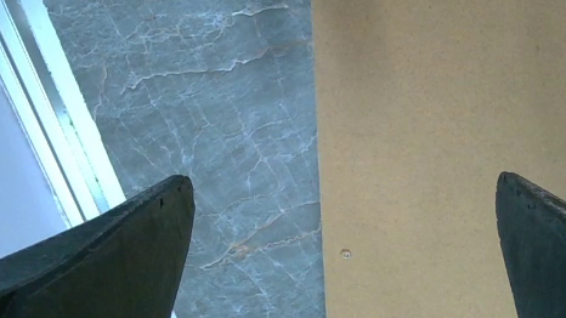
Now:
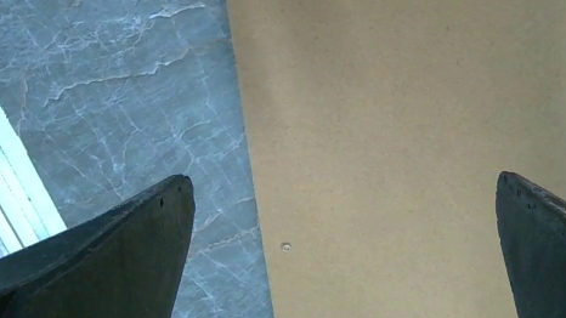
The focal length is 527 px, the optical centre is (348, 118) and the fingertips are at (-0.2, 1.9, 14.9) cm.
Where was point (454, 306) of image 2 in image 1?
out of view
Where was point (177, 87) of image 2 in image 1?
[251, 85]
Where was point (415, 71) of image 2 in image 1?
[498, 89]
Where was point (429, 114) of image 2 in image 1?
[507, 134]
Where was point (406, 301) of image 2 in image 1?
out of view
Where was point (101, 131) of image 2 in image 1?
[173, 123]
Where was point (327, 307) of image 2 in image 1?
[380, 317]
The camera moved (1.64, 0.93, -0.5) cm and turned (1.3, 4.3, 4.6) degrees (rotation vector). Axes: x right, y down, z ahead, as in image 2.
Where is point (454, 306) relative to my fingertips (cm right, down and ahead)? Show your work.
Match in image 1: out of view, so can't triangulate
Depth by eye ≈ 28.2 cm
Right of the camera = (x − centre x) × depth ÷ focal length = (454 − 348) × 28.2 ÷ 527 = 5.7 cm
Down from the camera = (y − centre y) × depth ÷ focal length = (306 − 118) × 28.2 ÷ 527 = 10.1 cm
From the fingertips = (right, down, depth) − fingertips = (5.7, 10.1, 28.2) − (-0.2, 1.9, 14.9) = (5.9, 8.2, 13.3) cm
Is that point where the fingertips would close? no
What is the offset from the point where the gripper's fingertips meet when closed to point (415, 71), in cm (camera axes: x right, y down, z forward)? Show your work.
Match in image 1: (498, 89)
Lens distortion: small
With the camera's turn undone = (498, 89) rotated by (-1.3, -4.3, -4.6) degrees = (454, 91)
Shift in x = 454 − 415 = 39 px
Pixels from centre = 454 − 348 = 106 px
Depth = (focal length × move right − pixels from centre × move ahead) ÷ shift = (527 × 1.64 − 106 × (-0.5)) ÷ 39 = (864.28 − (-53)) ÷ 39 = 917.28 ÷ 39 = 23.5 cm
Right of the camera = (x − centre x) × depth ÷ focal length = (415 − 348) × 23.5 ÷ 527 = 3.0 cm
Down from the camera = (y − centre y) × depth ÷ focal length = (71 − 118) × 23.5 ÷ 527 = -2.1 cm
From the fingertips = (right, down, depth) − fingertips = (3.0, -2.1, 23.5) − (-0.2, 1.9, 14.9) = (3.2, -4.0, 8.6) cm
Is that point where the fingertips would close? no
